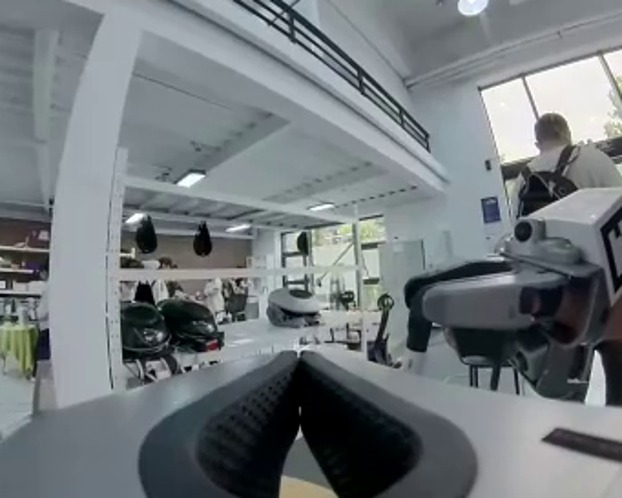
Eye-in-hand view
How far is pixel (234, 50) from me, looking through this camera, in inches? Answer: 56.9 inches
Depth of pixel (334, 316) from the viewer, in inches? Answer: 93.4 inches
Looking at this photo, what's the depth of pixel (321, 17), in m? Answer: 3.083 meters
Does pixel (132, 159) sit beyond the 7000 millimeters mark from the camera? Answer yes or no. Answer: no
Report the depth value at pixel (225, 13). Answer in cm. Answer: 128.0 centimeters
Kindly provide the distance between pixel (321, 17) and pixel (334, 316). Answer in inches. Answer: 153.5 inches
